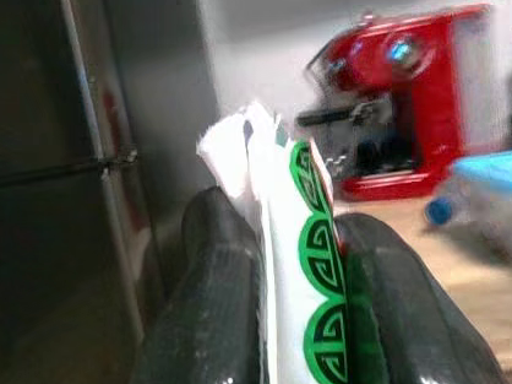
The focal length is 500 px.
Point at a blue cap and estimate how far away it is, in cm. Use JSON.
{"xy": [439, 211], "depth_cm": 52.3}
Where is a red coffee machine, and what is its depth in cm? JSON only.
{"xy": [414, 101], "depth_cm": 70.2}
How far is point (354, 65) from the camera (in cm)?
69.9
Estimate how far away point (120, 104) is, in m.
0.52
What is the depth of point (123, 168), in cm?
49.6
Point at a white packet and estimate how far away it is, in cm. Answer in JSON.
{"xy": [277, 184], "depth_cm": 8.8}
